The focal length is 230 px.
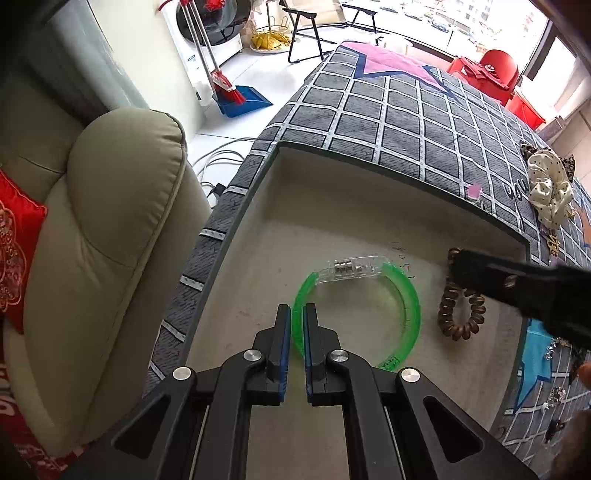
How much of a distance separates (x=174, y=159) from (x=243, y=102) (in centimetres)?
82.3

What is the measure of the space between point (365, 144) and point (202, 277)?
172 mm

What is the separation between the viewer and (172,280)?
1.369ft

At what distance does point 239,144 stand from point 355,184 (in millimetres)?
919

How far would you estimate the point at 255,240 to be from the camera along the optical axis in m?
0.148

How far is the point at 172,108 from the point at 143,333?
2.801ft

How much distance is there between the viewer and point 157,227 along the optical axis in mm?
313

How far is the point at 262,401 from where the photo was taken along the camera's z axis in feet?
0.220

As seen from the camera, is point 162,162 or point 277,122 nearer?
point 277,122

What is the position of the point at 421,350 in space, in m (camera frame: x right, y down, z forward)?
(0.082, 0.065, 0.125)

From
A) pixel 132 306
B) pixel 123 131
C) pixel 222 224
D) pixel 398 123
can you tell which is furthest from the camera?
pixel 132 306

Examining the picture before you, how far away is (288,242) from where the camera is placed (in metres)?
0.151

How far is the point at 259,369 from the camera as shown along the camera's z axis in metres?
0.075

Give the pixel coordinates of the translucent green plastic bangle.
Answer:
(406, 307)

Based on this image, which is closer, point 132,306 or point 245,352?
point 245,352

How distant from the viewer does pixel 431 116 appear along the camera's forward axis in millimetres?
194

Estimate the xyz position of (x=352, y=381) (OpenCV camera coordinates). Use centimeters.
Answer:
(1.8, 4.2, 6.5)

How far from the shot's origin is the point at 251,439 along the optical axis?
112mm
